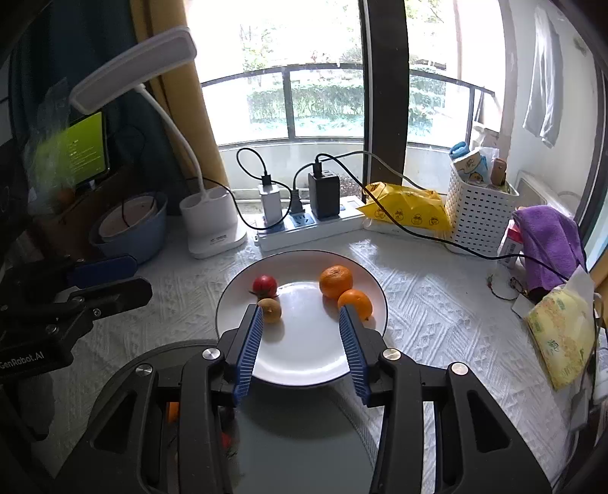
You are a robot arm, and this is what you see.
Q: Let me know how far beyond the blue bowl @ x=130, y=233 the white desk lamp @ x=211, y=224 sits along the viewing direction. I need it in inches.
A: Measured from the camera, the white desk lamp @ x=211, y=224 sits behind the blue bowl @ x=130, y=233 by 3.6 inches.
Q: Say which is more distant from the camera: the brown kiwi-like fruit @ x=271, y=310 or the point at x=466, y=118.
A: Measured from the camera, the farther of the brown kiwi-like fruit @ x=271, y=310 and the point at x=466, y=118 is the point at x=466, y=118.
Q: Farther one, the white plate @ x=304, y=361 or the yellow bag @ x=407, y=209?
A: Between the white plate @ x=304, y=361 and the yellow bag @ x=407, y=209, the greater distance from the camera belongs to the yellow bag.
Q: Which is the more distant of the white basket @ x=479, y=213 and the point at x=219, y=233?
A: Between the white basket @ x=479, y=213 and the point at x=219, y=233, the object deeper in the scene is the point at x=219, y=233.
